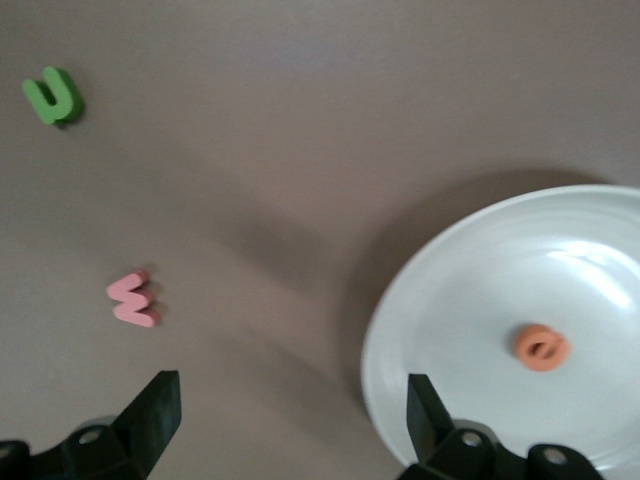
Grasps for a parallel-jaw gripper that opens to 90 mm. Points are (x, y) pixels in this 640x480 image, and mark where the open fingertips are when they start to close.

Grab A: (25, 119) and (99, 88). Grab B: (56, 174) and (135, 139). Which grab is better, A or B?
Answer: A

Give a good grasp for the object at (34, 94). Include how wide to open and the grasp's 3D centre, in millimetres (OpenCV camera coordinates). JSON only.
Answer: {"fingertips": [[28, 116], [92, 79]], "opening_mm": 46, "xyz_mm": [-142, -78, 208]}

